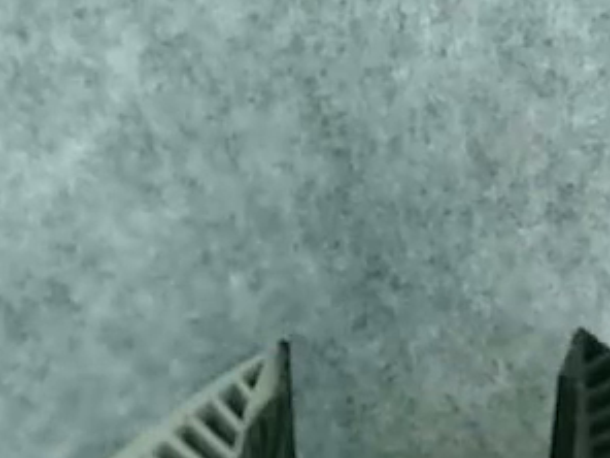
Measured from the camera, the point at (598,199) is 5.8 inches away.
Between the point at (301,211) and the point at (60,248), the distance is 1.2 inches.
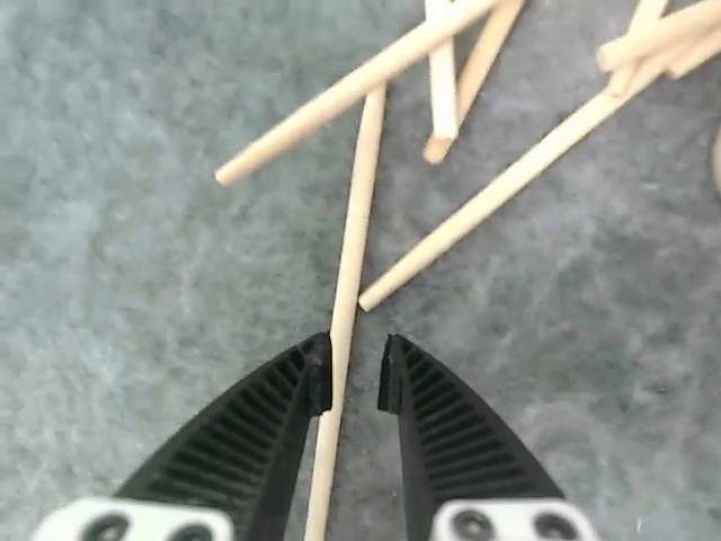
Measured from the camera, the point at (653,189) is 5.0 inches away.
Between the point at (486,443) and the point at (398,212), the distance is 2.6 inches.
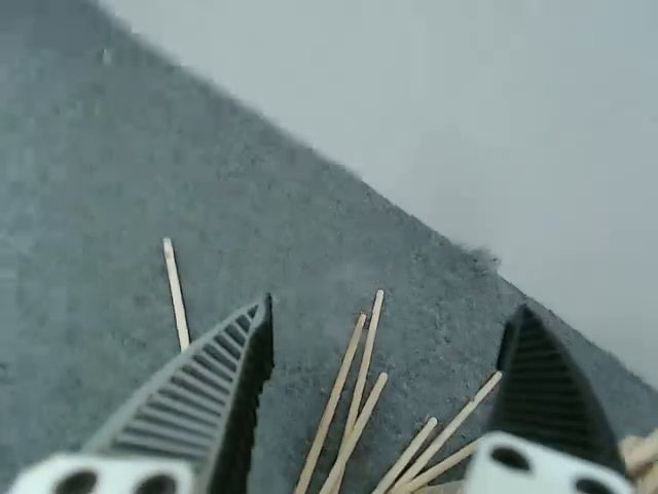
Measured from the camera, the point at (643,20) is 11.1 inches away.
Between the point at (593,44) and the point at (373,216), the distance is 8.3 inches.
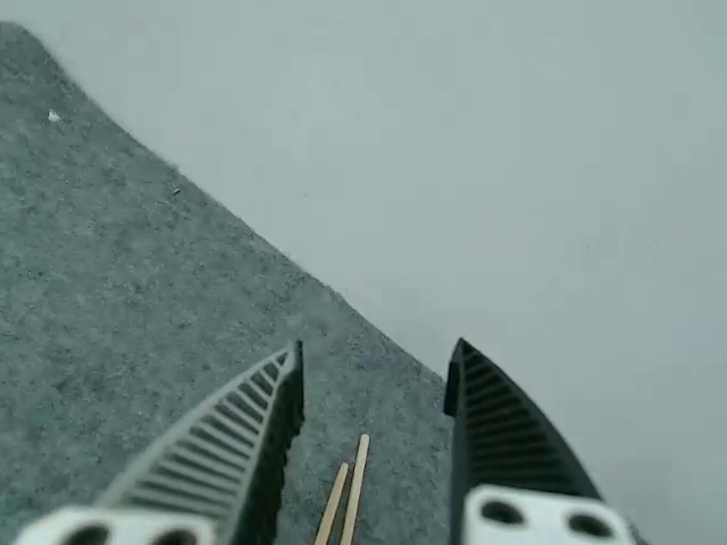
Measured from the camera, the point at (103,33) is 15.3 inches away.
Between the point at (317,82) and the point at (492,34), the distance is 4.6 inches.
